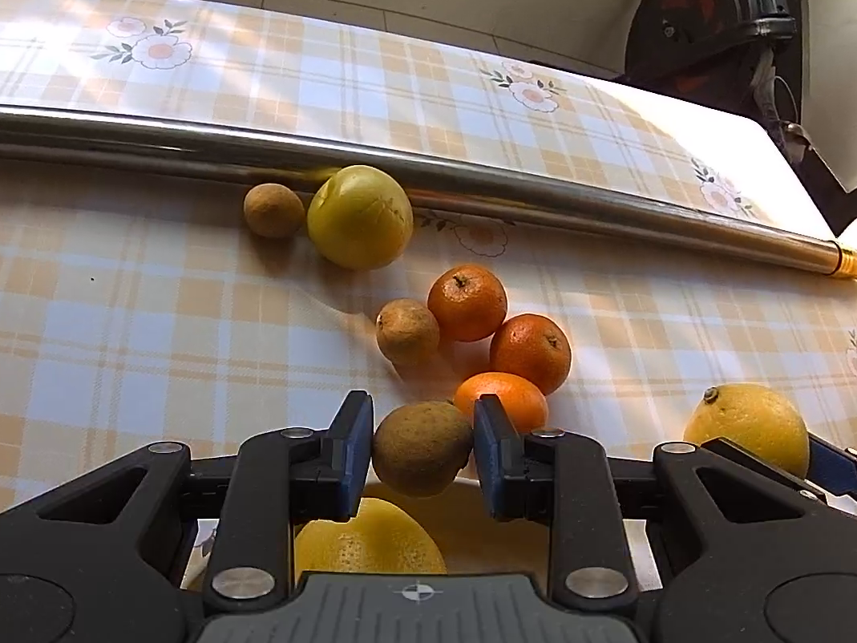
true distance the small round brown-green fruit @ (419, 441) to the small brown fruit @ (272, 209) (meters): 0.168
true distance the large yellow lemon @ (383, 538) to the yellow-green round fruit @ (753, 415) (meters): 0.153
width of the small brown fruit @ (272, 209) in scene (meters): 0.028
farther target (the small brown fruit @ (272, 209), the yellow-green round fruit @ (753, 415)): small brown fruit
